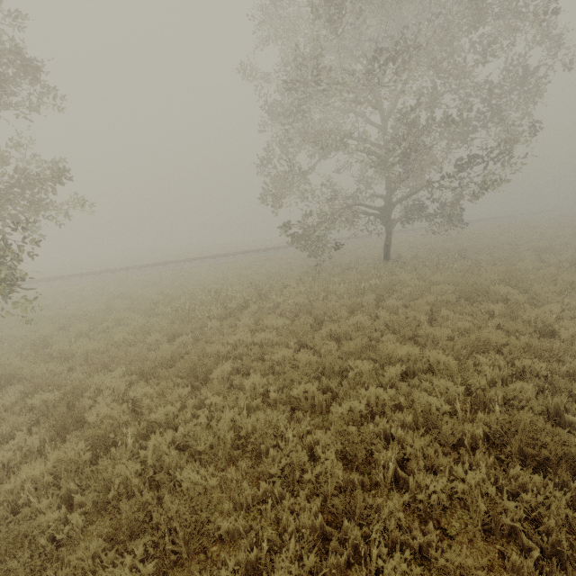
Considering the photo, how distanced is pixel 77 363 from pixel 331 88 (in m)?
12.5

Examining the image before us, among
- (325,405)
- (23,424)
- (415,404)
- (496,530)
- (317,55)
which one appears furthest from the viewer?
(317,55)

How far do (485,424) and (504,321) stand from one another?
4652 mm

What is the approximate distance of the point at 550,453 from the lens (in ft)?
11.5

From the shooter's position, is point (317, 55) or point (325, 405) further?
point (317, 55)

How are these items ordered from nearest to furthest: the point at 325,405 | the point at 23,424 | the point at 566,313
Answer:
the point at 325,405, the point at 23,424, the point at 566,313

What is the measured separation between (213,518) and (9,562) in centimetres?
209

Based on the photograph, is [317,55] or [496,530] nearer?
[496,530]

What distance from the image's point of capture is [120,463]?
4.20m

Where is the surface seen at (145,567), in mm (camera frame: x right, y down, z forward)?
(-1492, 2922, 3012)

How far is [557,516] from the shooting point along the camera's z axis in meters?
3.04

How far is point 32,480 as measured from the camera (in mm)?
4301

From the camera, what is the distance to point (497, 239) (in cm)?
2192

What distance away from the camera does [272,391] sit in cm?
582

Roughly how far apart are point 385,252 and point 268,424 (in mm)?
14668

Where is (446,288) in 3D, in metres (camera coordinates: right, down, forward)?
(5.87, 0.02, 10.64)

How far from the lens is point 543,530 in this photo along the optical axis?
3.19 meters

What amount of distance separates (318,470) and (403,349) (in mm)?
3627

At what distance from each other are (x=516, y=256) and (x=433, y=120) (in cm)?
846

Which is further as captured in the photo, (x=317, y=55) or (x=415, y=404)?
(x=317, y=55)

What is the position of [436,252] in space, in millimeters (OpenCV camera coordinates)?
(10402, -2498, 20234)

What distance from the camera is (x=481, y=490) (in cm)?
337

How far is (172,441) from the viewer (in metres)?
4.85
